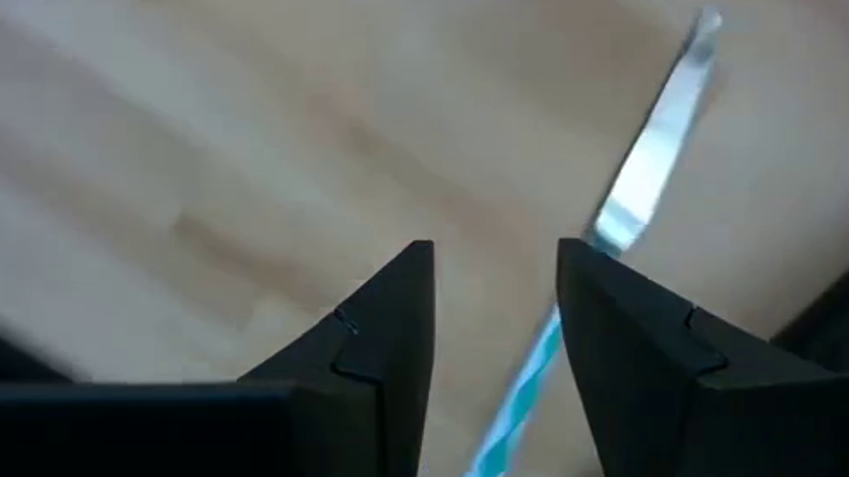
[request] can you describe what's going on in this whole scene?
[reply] two black gripper fingers reach in from the bottom of the view over a light wood-look surface. a slim utensil with a shiny flat metal end and a teal and white handle lies at a slant, partly behind the right finger. the picture is a bit blurry.
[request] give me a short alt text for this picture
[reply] a black gripper hovers over a pale wooden surface with a slim metal-ended utensil lying on it.
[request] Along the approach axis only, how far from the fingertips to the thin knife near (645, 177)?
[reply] Something like 9.1 centimeters.
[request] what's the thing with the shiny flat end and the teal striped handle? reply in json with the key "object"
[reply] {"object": "slim knife-like utensil"}
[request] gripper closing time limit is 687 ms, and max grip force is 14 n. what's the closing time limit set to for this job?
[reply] the closing time limit is 687 ms.
